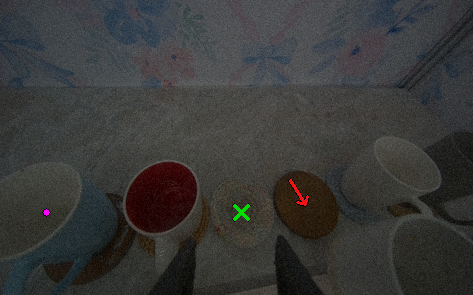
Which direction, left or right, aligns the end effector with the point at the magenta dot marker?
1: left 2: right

1: left

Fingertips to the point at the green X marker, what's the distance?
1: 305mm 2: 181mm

2: 181mm

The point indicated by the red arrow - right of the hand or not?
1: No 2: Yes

2: Yes

